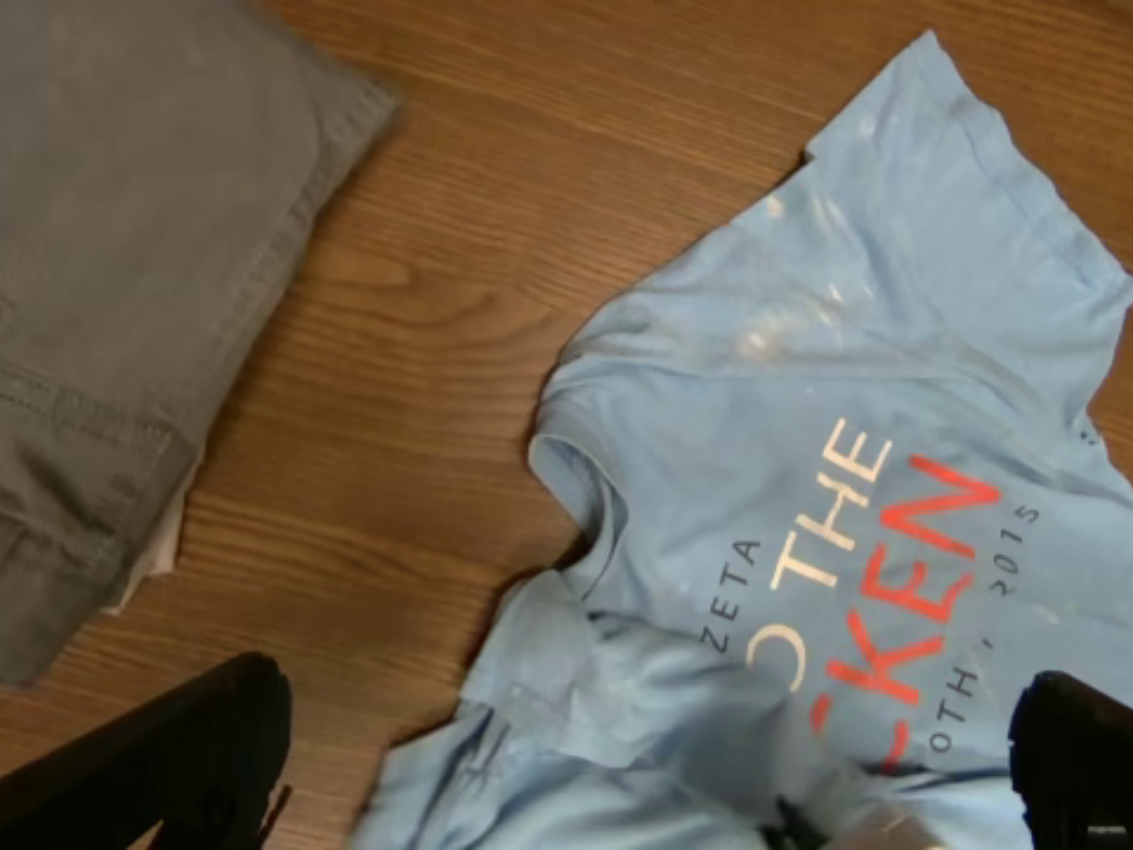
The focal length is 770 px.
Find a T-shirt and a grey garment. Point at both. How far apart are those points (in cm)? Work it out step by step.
T-shirt: at (881, 544), depth ≈ 39.0 cm
Grey garment: at (138, 133), depth ≈ 26.4 cm
Gap in the image plane ≈ 33.7 cm
Depth gap = 39.0 - 26.4 = 12.6 cm
Total distance = √(gap in the image plane² + depth gap²) = √(33.7² + 12.6²) = 36.0 cm
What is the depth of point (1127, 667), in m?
0.422
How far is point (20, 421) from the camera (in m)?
0.254
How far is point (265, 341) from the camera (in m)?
0.334
